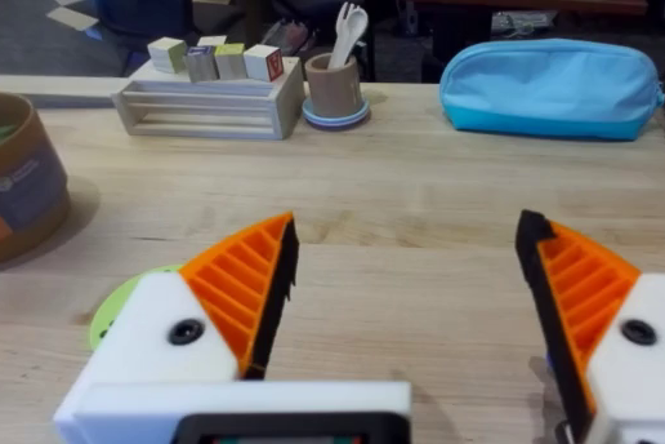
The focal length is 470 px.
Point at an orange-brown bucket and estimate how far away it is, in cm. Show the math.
Pixel: (25, 174)
Edge pixels: (26, 100), (26, 249)
Span in pixels = 249 - 100 = 149 px
Real span ~ 12.7 cm
Distance from the camera = focal length * real span / span in pixels = 470 * 12.7 / 149 = 40.1 cm
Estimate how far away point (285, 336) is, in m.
0.333
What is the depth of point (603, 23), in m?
3.249
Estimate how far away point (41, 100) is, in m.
0.593
